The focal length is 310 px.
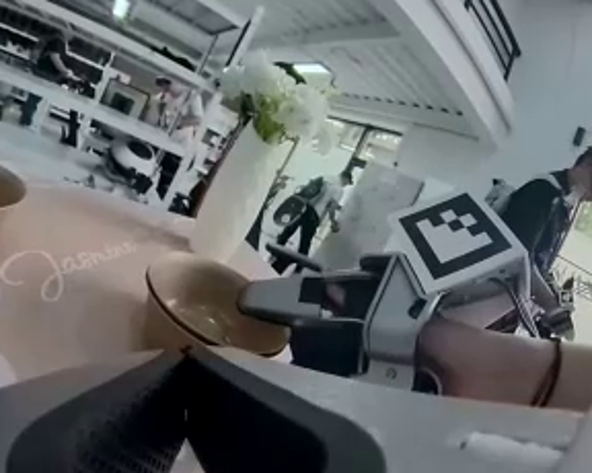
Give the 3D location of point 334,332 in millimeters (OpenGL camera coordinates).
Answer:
(27, -65, -220)

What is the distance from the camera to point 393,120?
178.19 inches

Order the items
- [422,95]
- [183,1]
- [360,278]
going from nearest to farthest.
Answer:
[360,278], [183,1], [422,95]

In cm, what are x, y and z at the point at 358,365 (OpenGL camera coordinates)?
(4.4, -8.5, -21.4)

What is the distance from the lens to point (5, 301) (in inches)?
5.87

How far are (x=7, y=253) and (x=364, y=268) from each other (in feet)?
0.91

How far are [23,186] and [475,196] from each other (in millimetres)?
348

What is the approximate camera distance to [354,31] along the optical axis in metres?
2.86

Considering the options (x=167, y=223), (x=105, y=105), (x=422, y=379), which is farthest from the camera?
(x=105, y=105)

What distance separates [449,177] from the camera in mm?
3895

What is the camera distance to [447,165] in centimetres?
394.8

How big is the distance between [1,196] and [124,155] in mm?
1583

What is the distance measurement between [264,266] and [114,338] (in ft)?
1.13

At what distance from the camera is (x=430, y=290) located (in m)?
0.18

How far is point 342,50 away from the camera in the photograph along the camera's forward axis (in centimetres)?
348.8

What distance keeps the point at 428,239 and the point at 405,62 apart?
12.166ft

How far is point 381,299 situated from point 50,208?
1.136ft

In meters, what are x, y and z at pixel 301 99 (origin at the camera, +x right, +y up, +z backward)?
(0.011, 0.143, -0.318)

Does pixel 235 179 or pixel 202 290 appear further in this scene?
pixel 235 179

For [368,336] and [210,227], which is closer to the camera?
[368,336]

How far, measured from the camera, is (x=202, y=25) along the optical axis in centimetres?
182.1

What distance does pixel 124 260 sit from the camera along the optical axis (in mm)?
291

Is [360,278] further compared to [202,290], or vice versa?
[202,290]
